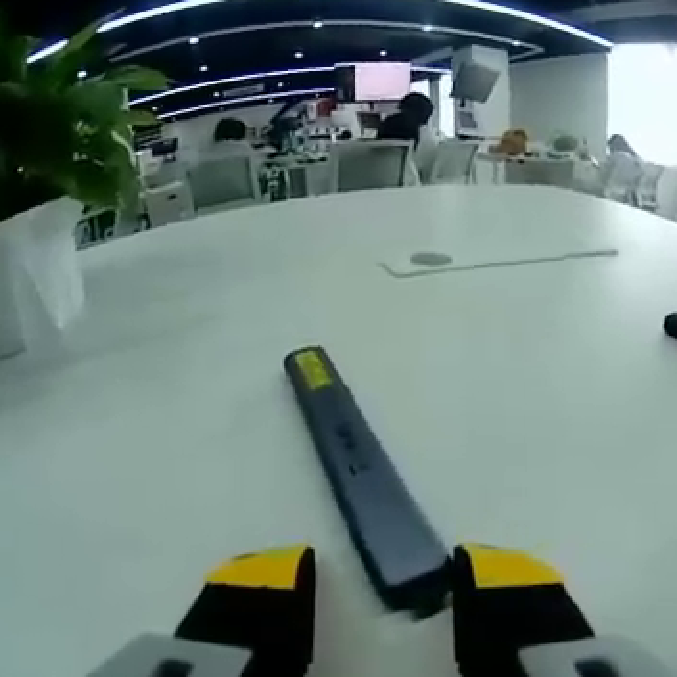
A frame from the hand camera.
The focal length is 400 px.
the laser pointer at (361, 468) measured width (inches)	0.9
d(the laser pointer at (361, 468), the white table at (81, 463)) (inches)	5.8
